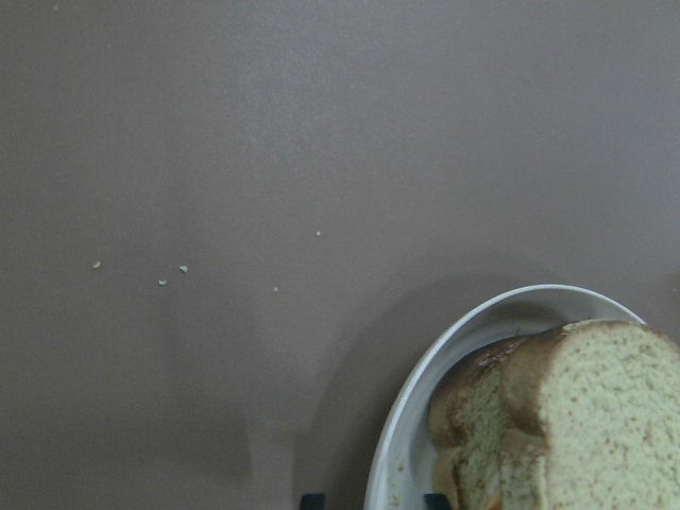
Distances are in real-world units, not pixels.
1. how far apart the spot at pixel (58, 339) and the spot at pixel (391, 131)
16.1cm
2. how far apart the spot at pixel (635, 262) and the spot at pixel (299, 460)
22.5cm
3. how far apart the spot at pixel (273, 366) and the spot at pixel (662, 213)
26.4cm
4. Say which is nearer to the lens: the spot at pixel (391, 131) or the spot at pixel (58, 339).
The spot at pixel (58, 339)
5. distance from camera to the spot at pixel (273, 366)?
18.7cm
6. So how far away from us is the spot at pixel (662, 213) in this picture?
30.6cm
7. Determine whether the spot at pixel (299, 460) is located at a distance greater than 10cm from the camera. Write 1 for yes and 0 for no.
1
